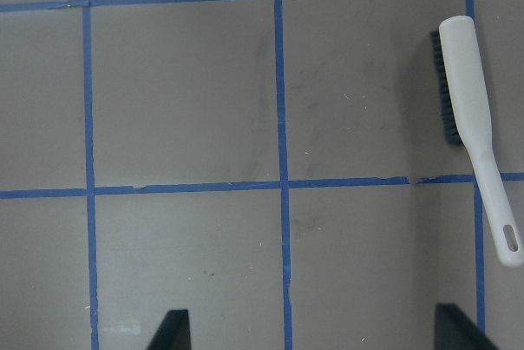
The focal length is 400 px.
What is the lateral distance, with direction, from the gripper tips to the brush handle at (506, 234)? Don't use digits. Twenty-two centimetres to the right.
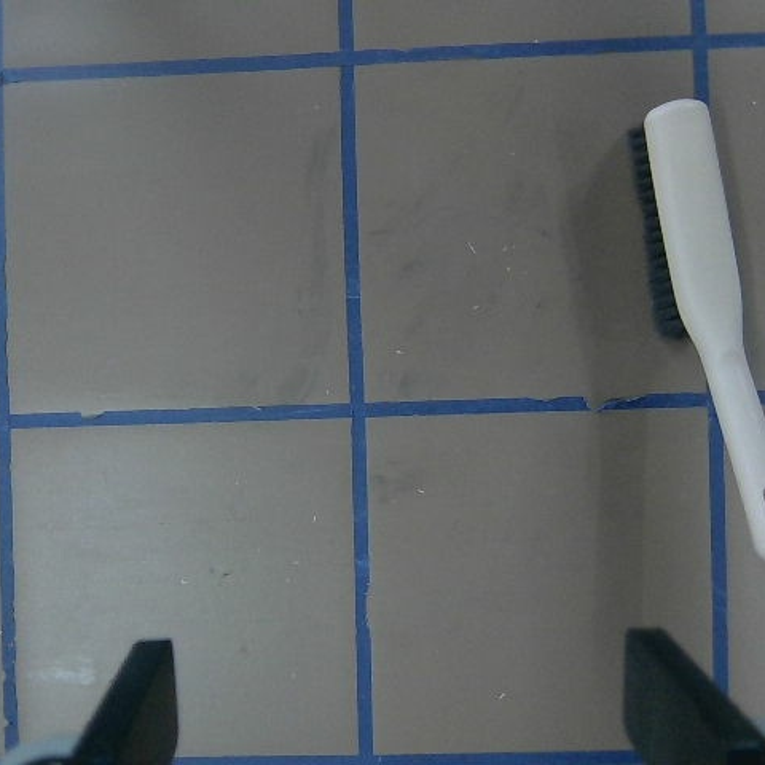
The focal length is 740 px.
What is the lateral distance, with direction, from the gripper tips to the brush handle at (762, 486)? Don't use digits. Twenty-two centimetres to the right.
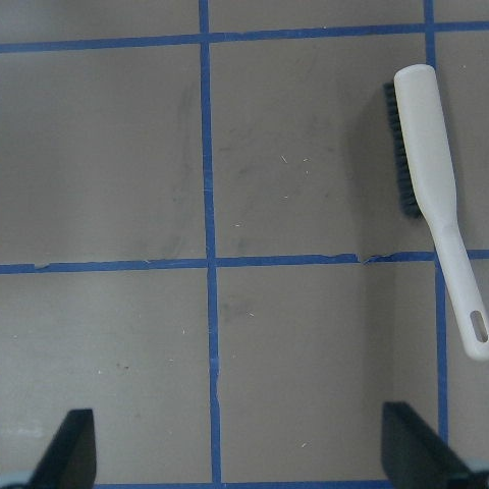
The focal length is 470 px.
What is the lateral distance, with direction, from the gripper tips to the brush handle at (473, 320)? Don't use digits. Twenty-two centimetres to the right.
